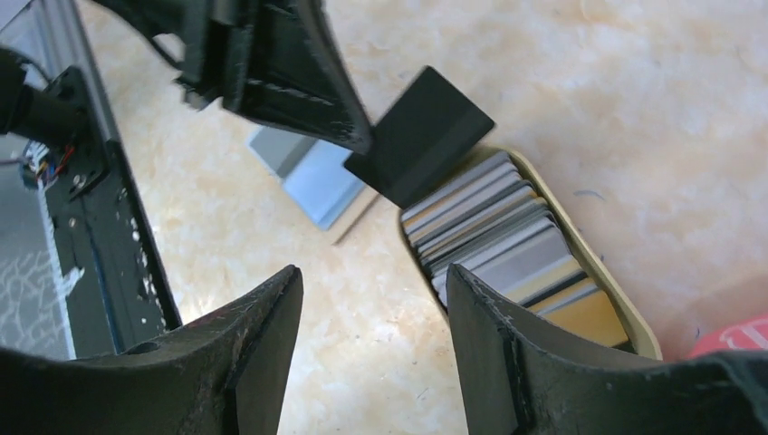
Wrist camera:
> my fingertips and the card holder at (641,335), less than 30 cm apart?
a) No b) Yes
b
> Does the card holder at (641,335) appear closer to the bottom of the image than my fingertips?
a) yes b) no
a
